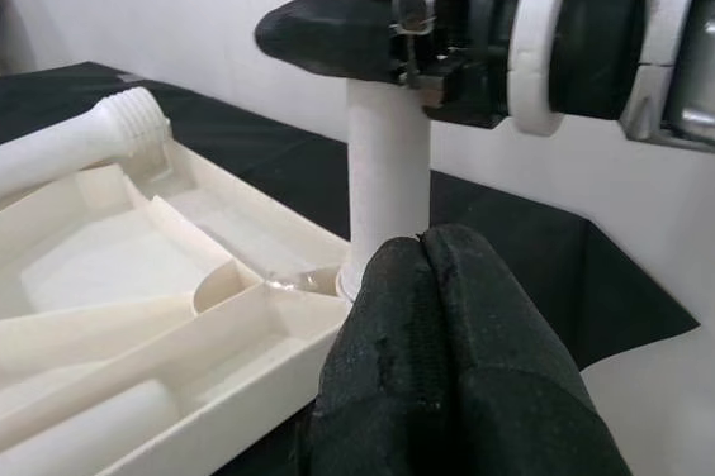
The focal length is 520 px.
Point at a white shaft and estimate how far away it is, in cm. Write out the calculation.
Pixel: (126, 122)
Edge pixels: (60, 123), (76, 170)
Size in the image = sqrt((76 - 60)**2 + (170 - 123)**2) = 50 px
Actual size ~ 3.7 cm
Depth = focal length * actual size / size in the image = 520 * 3.7 / 50 = 38.5 cm
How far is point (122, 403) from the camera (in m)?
0.222
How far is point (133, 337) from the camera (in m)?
0.264
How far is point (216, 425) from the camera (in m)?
0.207
